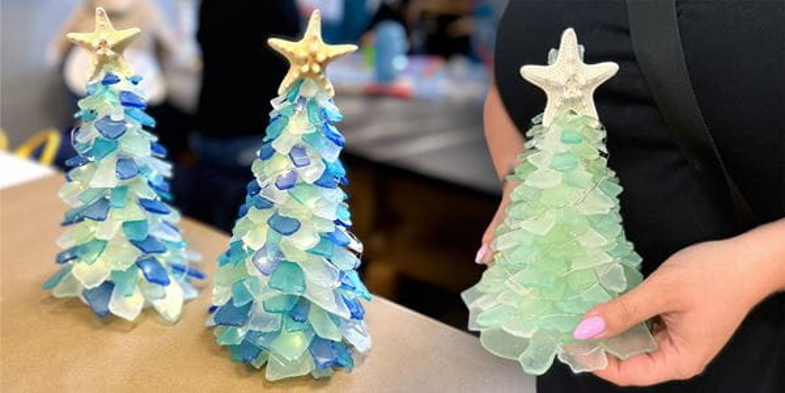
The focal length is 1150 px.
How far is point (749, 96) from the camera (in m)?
0.708
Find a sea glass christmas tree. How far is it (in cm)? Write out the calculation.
Pixel: (295, 236)
Opposite edges: (284, 377), (315, 11)
Span in the image = √((315 − 284)² + (377 − 11)²) = 367 px
True span ≈ 23.0 cm
Depth = focal length × true span / span in the image = 1150 × 23.0 / 367 = 72.1 cm
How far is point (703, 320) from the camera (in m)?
0.659
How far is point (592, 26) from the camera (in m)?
0.766
